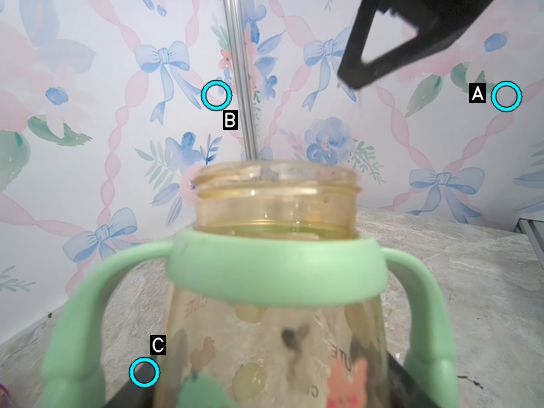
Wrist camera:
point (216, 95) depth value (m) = 0.68
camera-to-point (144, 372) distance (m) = 0.07
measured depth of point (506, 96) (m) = 0.42
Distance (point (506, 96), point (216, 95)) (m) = 0.66
